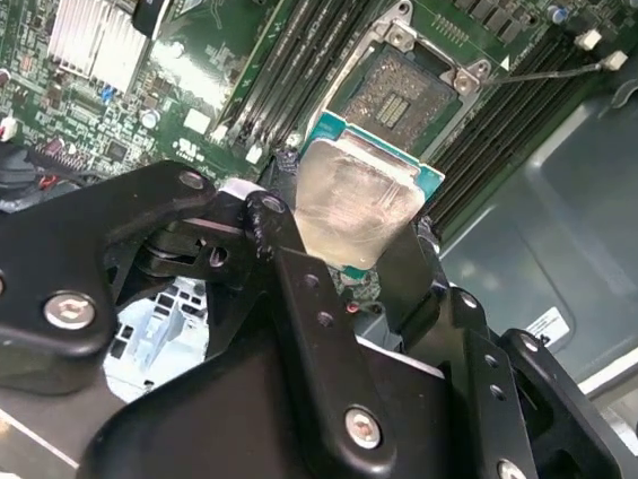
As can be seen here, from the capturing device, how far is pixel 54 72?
0.827 ft

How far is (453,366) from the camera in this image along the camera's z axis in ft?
0.308

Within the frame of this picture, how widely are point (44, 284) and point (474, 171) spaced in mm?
266

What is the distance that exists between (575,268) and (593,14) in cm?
13.4

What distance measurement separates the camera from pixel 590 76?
24.9 centimetres

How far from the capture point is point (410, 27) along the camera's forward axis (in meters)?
0.234

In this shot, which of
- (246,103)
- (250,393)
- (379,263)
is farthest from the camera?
(246,103)

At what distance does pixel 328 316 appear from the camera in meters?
0.081

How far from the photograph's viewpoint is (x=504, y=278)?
256 millimetres

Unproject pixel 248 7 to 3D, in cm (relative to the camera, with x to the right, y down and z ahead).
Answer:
(-3.7, -12.2, 23.3)

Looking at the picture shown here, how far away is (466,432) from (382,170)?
83 mm

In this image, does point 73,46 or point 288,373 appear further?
point 73,46

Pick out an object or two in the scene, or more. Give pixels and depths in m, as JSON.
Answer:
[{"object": "thin locking lever", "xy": [540, 73], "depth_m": 0.247}, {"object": "cpu", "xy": [358, 199], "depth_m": 0.144}]

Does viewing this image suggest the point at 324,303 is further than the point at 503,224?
No

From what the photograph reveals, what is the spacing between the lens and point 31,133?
0.274 meters

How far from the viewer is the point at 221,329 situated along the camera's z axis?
0.334 ft

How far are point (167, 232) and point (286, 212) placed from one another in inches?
1.19

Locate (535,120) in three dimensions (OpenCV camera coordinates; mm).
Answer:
(129, -71, 265)
